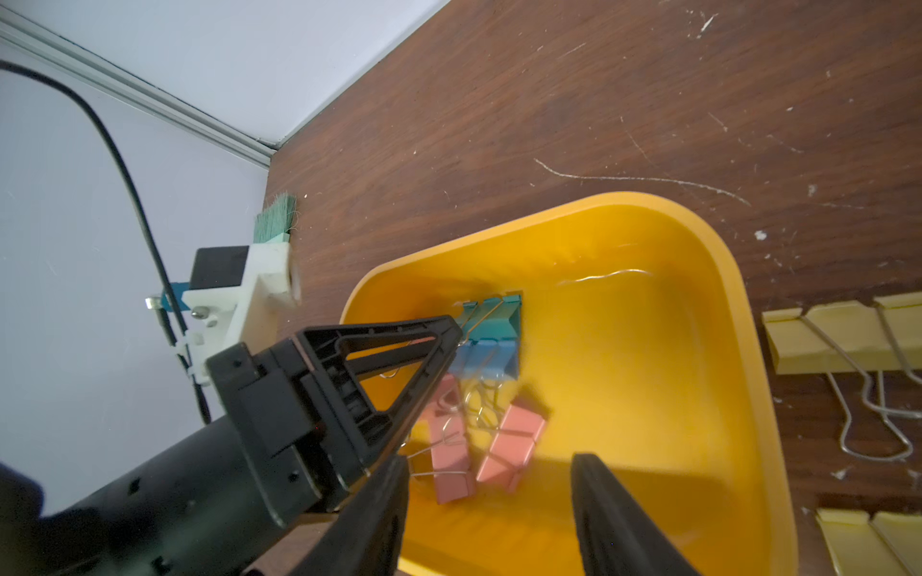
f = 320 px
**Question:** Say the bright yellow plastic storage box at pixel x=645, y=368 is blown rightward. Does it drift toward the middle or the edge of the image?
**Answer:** The edge

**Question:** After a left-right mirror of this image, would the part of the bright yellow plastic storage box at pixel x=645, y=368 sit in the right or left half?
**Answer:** Left

